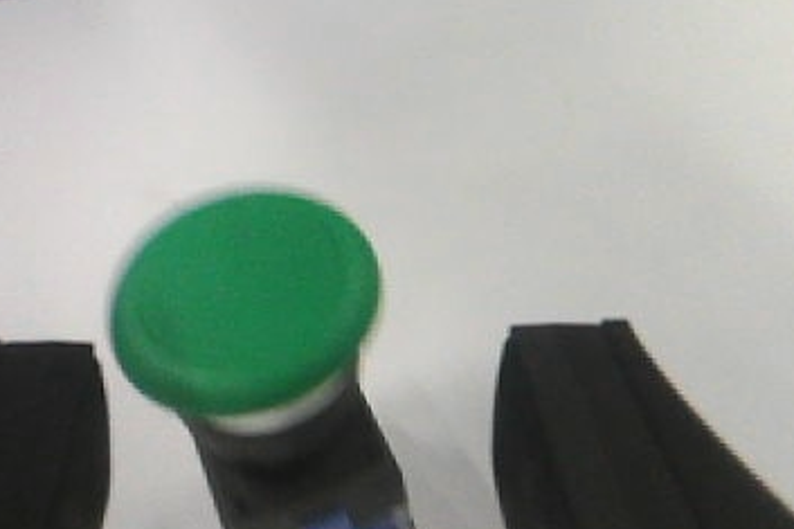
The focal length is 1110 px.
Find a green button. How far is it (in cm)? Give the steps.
Pixel: (246, 302)
Edge pixels: (116, 346), (374, 260)
Apparent size = √((374 - 116)² + (346 - 260)²) = 272 px
Real size ≈ 3.8 cm
Distance = focal length × real size / apparent size = 1110 × 3.8 / 272 = 15.5 cm
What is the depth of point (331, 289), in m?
0.153
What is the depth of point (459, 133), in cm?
26.4
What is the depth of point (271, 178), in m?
0.263
